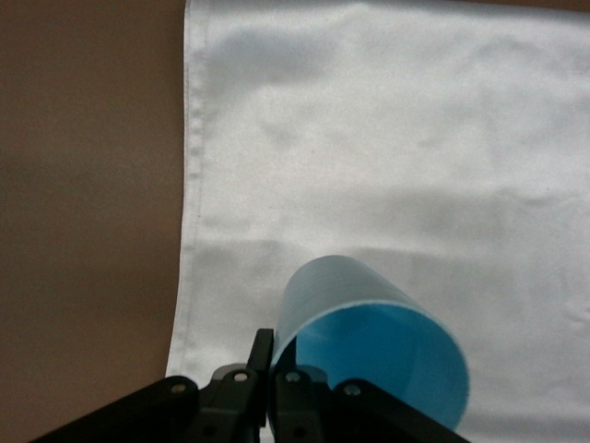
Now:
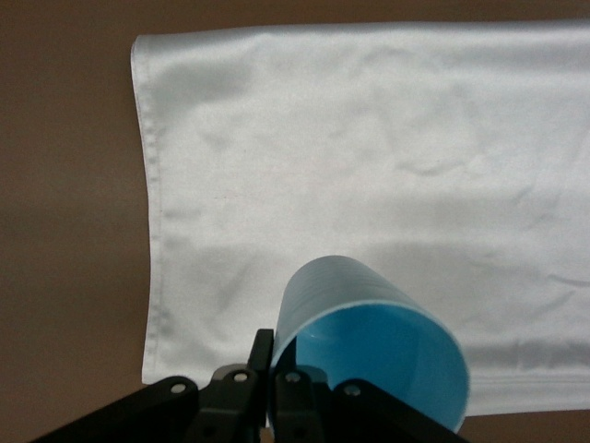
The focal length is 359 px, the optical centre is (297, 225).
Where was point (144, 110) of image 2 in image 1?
[193, 85]
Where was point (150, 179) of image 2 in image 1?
[190, 175]
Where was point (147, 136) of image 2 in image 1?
[192, 119]
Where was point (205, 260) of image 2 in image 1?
[248, 282]
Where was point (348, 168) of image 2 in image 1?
[437, 186]
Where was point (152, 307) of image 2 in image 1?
[177, 332]
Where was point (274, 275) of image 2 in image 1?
hidden
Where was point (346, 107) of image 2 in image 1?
[445, 110]
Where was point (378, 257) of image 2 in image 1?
[459, 299]
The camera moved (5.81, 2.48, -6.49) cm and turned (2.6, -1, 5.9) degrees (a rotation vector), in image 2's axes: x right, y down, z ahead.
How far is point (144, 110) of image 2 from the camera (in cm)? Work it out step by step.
Match in image 1: (193, 85)
Lens distortion: small
Without the rotation = (193, 85) rotated by (-2.6, 1, -5.9) degrees = (189, 115)
Disparity in x = 189 - 144 = 45 px
Pixels from centre = 189 - 297 = -108 px
Depth = (focal length × move right - pixels from centre × move ahead) / disparity = (359 × 5.81 - (-108) × (-6.49)) / 45 = (2085.79 - 700.92) / 45 = 1384.87 / 45 = 30.8 cm
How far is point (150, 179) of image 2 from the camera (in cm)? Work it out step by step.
Match in image 1: (190, 175)
Lens distortion: small
Without the rotation = (190, 175) rotated by (-2.6, 1, -5.9) degrees = (194, 203)
Disparity in x = 194 - 150 = 44 px
Pixels from centre = 194 - 297 = -103 px
Depth = (focal length × move right - pixels from centre × move ahead) / disparity = (359 × 5.81 - (-103) × (-6.49)) / 44 = (2085.79 - 668.47) / 44 = 1417.32 / 44 = 32.2 cm
